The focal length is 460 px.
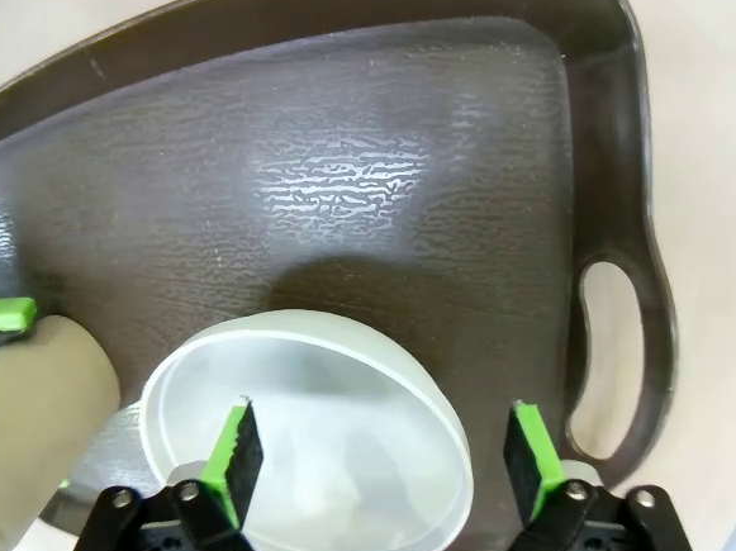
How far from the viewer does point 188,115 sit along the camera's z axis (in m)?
0.155

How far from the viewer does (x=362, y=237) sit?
0.531 feet

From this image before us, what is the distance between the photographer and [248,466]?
11.9cm

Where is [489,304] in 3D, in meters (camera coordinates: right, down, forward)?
(0.044, 0.011, 0.164)

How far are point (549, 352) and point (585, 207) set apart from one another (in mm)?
59

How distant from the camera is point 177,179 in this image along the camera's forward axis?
16.5cm

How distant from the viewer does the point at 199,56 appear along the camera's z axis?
0.142m

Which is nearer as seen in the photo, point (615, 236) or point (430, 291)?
point (615, 236)

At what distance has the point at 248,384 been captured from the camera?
16.4cm

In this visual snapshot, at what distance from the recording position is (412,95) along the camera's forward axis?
0.142 metres

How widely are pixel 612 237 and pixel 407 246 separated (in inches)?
2.78

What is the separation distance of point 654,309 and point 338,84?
0.413ft

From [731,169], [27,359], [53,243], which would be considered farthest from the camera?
[53,243]

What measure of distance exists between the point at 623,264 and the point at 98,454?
0.298 meters

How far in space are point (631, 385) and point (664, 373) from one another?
1.82 inches

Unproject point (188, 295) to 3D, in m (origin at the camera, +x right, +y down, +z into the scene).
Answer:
(-0.075, 0.008, 0.183)

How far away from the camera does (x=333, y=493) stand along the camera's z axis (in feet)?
0.559

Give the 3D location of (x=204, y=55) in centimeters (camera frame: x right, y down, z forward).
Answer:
(-5.7, -7.8, 14.2)

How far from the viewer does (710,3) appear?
111 millimetres

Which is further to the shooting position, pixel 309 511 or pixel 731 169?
pixel 309 511

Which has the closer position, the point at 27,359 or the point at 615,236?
the point at 615,236

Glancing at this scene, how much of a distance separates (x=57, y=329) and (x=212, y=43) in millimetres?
155

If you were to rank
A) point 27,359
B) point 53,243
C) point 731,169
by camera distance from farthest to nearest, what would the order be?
point 53,243 > point 27,359 > point 731,169
